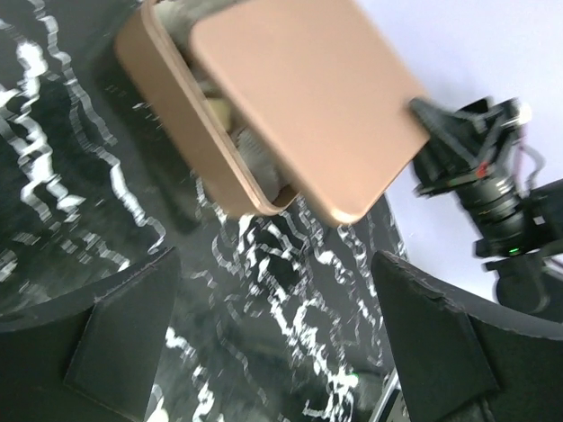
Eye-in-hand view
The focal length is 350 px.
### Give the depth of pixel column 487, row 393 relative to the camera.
Approximately 68 millimetres.

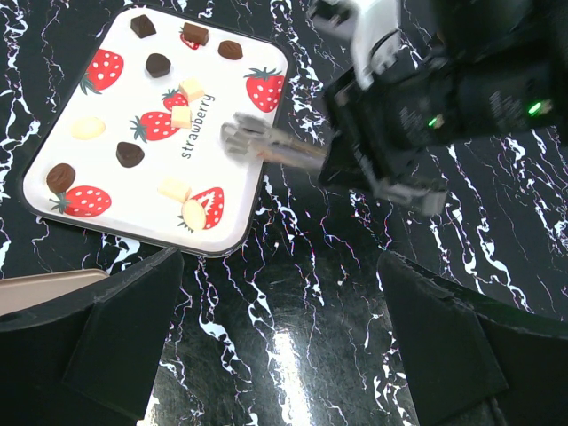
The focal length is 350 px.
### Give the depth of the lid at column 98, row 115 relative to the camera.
Approximately 441 millimetres.

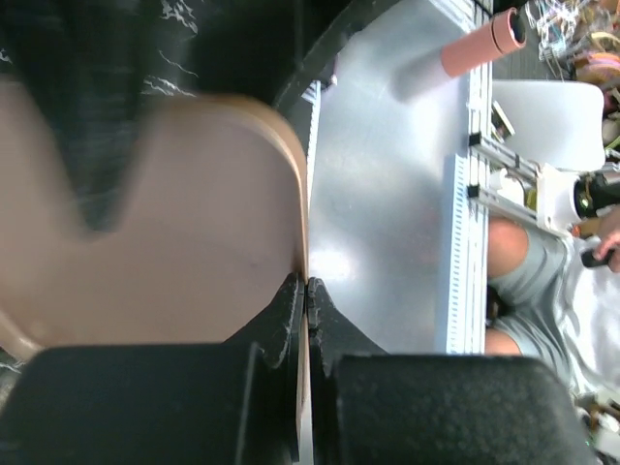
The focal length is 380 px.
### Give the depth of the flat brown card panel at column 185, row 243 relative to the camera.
Approximately 148 millimetres.

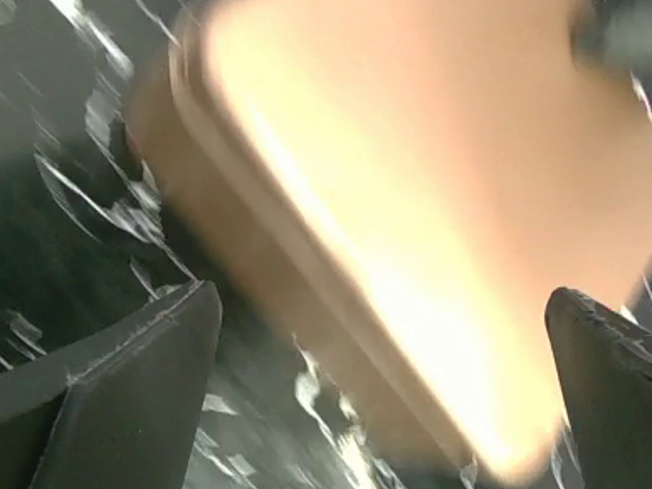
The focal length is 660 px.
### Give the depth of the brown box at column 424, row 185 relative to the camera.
Approximately 208 millimetres.

